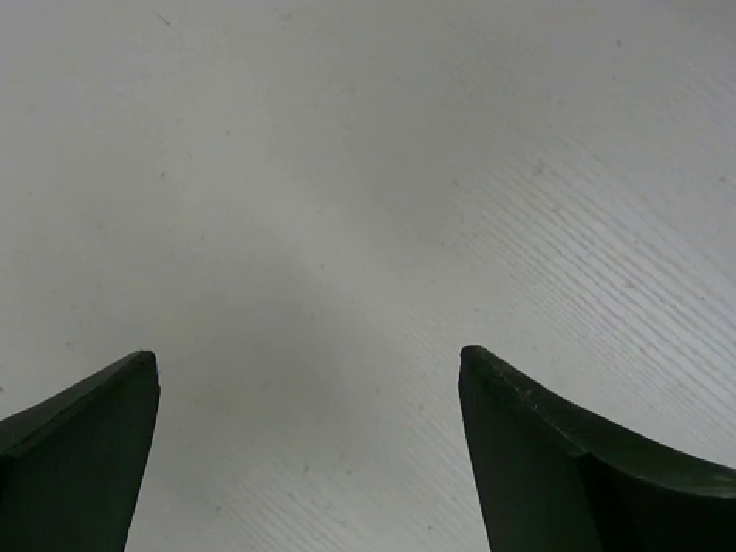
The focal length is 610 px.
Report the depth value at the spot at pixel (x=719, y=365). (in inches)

Somewhere near 10.7 in.

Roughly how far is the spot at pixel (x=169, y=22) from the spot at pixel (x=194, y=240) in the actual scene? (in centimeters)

Straight line: 11.4 cm.

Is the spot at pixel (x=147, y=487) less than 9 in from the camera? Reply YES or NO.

NO.

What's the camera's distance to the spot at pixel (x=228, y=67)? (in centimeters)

Looks like 30.4 cm.

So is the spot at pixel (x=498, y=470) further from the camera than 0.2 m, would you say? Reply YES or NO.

NO.

